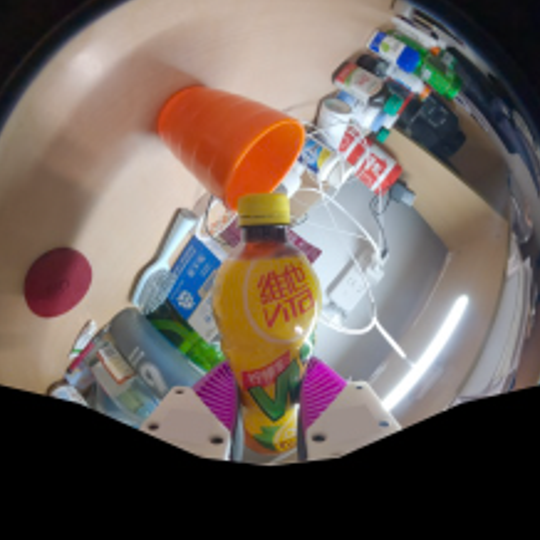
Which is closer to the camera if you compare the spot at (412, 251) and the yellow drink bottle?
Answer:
The yellow drink bottle
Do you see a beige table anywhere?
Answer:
Yes
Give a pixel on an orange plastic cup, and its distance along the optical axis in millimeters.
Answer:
(239, 137), 97 mm
